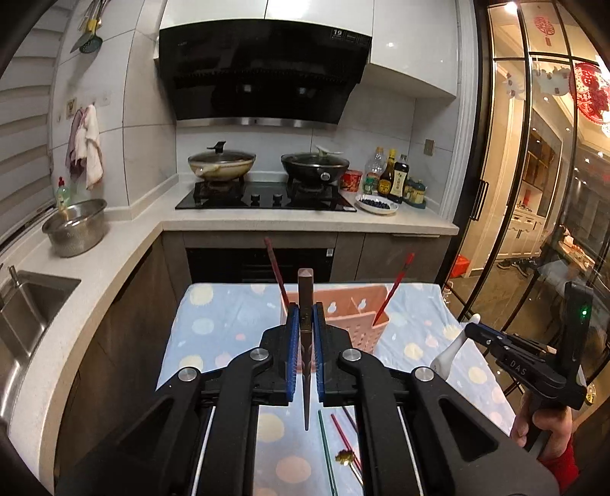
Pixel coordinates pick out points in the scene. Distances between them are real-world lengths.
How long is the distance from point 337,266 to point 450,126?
3.154 ft

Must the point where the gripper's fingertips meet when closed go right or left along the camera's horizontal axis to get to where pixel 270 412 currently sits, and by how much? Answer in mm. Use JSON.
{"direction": "left", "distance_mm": 55}

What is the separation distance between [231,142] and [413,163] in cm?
112.5

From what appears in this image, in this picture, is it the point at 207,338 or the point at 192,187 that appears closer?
the point at 207,338

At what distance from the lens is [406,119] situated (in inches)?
49.76

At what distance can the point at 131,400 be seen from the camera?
412mm

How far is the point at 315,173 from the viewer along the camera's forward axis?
0.954 m

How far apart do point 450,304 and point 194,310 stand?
1.531m

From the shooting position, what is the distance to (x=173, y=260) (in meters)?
0.837

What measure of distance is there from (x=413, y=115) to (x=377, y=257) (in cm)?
102.6

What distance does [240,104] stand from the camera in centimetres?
99.6

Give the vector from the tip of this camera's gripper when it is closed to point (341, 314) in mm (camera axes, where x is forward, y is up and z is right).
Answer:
(282, -87, 65)

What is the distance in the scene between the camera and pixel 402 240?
0.976 metres

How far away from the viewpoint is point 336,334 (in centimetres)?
9.6

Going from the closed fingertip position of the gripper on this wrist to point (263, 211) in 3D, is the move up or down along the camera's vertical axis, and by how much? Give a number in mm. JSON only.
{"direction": "up", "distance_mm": 171}

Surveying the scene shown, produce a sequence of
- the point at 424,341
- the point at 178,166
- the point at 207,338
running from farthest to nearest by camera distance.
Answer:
the point at 178,166 → the point at 424,341 → the point at 207,338

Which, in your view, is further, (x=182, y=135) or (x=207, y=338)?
(x=182, y=135)

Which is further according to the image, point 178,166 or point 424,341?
point 178,166

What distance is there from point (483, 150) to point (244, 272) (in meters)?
1.270

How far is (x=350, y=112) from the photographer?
1.205 metres

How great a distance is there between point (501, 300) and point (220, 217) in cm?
276.3

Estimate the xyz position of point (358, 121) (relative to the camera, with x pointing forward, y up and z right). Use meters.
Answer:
(1.240, 0.754, 0.319)

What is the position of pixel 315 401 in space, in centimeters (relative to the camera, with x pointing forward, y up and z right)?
(32.9, -25.5, 1.6)

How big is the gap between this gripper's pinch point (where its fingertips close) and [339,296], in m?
0.270

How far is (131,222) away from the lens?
0.699 meters

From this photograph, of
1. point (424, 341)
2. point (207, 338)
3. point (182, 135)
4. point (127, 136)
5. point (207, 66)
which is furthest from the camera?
point (182, 135)

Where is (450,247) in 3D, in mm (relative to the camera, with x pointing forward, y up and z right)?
(1082, 2, 771)
